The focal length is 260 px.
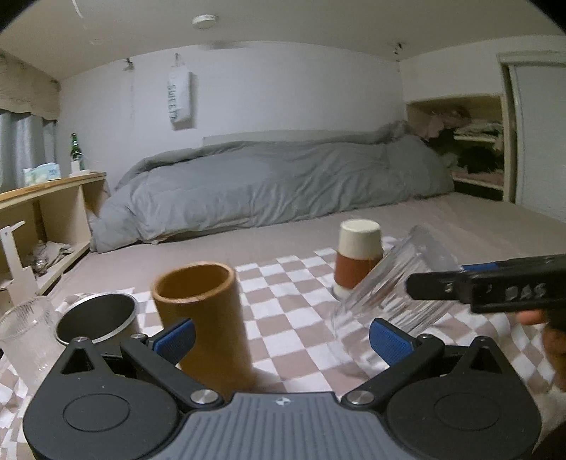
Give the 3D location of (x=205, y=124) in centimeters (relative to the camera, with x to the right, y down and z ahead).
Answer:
(-39.9, -69.1, 120.1)

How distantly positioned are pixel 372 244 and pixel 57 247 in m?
0.99

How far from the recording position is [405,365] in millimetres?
74

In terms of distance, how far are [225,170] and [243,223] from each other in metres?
0.26

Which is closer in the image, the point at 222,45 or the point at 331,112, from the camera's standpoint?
the point at 222,45

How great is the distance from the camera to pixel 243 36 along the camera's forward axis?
1018 millimetres

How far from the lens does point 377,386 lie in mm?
66

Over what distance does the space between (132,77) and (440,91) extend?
1.77 meters

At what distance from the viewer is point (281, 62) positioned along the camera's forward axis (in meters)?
1.18

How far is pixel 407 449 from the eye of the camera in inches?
1.58

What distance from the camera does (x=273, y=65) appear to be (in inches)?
46.24

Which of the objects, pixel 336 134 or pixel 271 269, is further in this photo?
pixel 336 134

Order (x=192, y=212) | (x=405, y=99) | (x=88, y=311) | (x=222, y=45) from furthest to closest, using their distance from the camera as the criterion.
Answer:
(x=405, y=99) > (x=222, y=45) > (x=192, y=212) > (x=88, y=311)

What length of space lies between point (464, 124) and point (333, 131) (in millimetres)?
938

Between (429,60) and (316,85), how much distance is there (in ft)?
2.60

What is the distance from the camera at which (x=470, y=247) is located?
0.64 m

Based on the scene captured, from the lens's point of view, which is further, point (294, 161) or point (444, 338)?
point (294, 161)

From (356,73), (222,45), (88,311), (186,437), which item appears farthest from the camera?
(356,73)

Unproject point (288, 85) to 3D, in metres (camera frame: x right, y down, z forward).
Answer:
(0.032, -0.966, 1.244)

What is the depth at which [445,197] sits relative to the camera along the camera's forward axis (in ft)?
4.03

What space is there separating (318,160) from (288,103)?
0.41m

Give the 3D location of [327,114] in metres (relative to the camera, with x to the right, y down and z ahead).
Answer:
(0.266, -0.842, 1.370)

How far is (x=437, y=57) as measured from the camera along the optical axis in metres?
1.05
